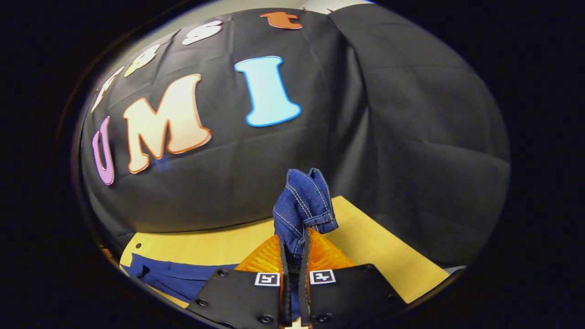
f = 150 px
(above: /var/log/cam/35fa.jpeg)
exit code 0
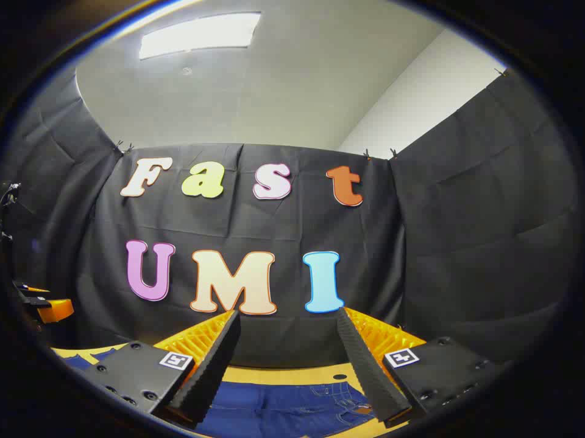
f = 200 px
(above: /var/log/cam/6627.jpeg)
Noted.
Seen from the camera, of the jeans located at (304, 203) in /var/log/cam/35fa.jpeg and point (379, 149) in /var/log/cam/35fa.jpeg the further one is point (379, 149) in /var/log/cam/35fa.jpeg.
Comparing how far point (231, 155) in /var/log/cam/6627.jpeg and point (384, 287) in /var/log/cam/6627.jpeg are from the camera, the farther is point (231, 155) in /var/log/cam/6627.jpeg.
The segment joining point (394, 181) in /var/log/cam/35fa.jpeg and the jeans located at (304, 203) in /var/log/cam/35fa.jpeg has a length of 59 cm.
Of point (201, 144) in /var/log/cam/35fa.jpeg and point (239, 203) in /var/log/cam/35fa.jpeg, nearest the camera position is point (201, 144) in /var/log/cam/35fa.jpeg.
